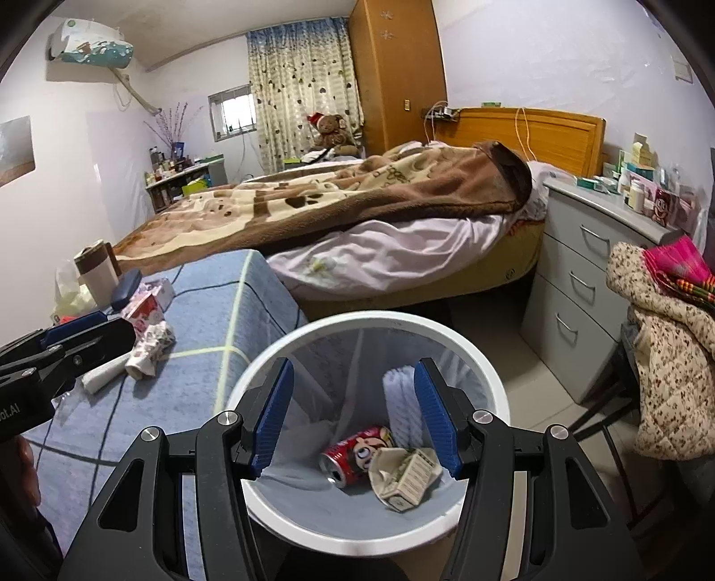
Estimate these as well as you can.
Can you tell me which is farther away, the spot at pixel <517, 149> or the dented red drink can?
The spot at pixel <517, 149> is farther.
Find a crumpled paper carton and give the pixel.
<404, 481>
